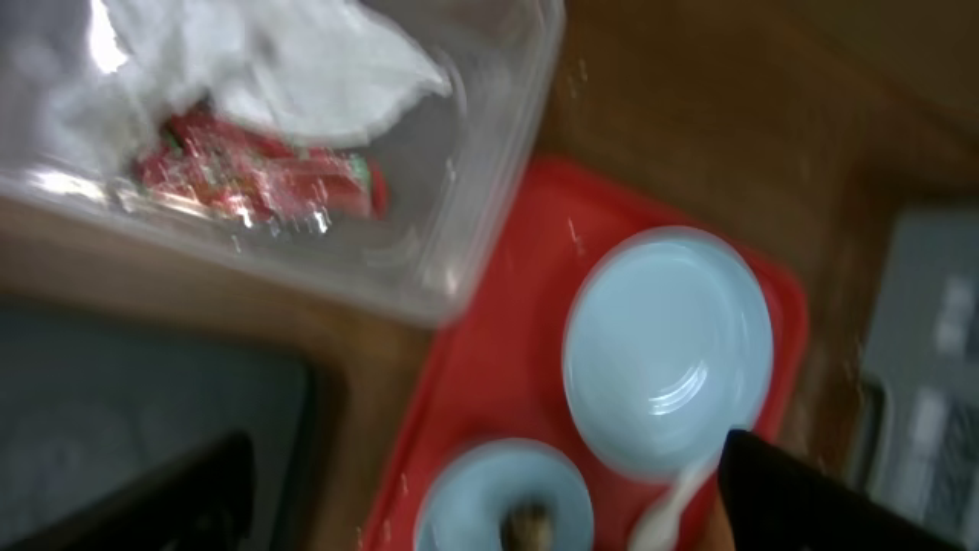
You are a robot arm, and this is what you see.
### Tell me whether the light-blue bowl at (667, 335) is left or right of the end effector.
right

### Along the line the hand is pointing, how far ahead of the fingertips does the light-blue bowl at (667, 335) lie? Measure in millimeters.
260

